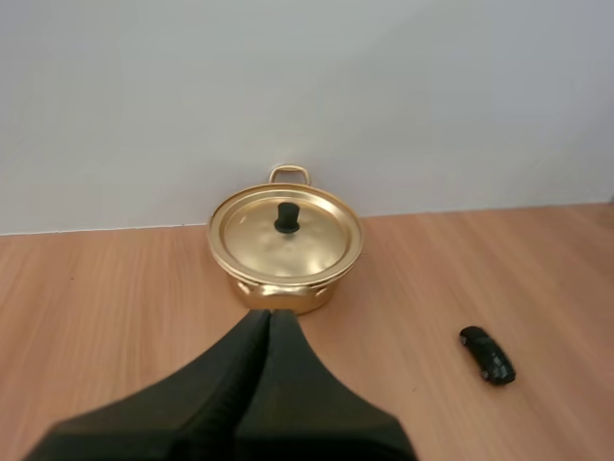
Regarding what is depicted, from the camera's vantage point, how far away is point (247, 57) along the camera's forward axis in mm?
390

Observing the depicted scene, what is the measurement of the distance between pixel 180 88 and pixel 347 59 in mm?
182

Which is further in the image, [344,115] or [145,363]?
[344,115]

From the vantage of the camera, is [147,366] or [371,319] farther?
[371,319]

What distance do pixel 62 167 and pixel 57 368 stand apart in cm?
22.0

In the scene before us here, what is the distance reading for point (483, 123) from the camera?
504mm

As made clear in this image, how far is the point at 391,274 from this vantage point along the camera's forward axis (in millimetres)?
480

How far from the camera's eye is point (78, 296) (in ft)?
1.331

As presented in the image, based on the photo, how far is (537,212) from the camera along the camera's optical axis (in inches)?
24.71

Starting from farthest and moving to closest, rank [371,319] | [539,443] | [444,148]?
[444,148] > [371,319] > [539,443]

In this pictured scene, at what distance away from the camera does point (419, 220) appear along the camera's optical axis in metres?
0.575

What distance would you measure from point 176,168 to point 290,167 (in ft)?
0.453

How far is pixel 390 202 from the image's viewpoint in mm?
563

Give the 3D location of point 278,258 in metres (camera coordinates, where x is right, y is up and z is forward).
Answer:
(-0.028, -0.028, 0.377)

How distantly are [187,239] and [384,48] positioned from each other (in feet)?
1.083

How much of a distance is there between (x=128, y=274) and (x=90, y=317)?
0.214ft

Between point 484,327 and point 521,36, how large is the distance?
34.3 centimetres

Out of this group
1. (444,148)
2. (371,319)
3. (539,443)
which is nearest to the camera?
(539,443)

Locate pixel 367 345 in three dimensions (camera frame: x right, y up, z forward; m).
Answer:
(0.063, -0.121, 0.394)

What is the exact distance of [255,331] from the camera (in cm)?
10.2

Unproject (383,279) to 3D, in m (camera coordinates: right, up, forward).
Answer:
(0.096, -0.061, 0.472)

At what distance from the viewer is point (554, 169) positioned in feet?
1.937
